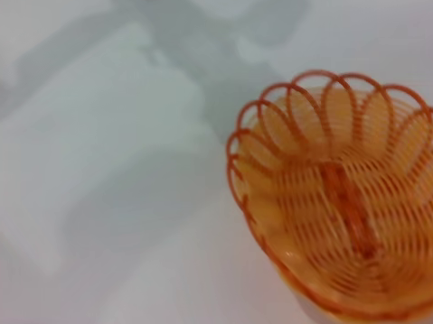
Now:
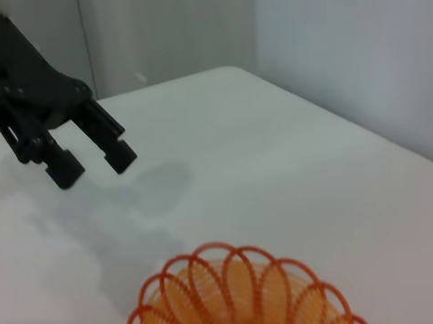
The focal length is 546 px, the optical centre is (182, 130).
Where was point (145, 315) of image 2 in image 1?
[243, 138]
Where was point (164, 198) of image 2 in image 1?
[258, 29]
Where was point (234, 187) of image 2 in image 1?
[334, 16]
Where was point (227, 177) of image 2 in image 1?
[326, 5]
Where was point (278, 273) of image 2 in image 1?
[382, 100]
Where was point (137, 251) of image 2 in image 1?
[232, 81]
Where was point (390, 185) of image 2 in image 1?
out of view
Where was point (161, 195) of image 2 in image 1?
[255, 26]
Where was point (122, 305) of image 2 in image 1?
[219, 131]
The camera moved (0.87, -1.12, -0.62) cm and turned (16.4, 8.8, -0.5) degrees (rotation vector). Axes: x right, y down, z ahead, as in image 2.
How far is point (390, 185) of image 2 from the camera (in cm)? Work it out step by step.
Match in image 1: out of view, so can't triangulate
Depth ≈ 55.8 cm
